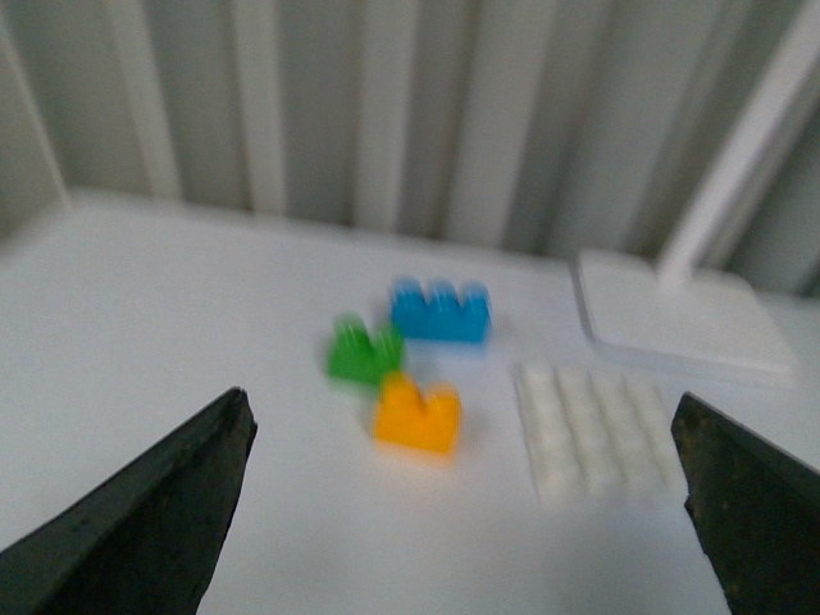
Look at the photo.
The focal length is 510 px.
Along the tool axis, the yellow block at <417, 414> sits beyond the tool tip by 213 mm.
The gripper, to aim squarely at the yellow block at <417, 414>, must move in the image down.
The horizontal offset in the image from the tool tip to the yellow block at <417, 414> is 3 mm to the left.
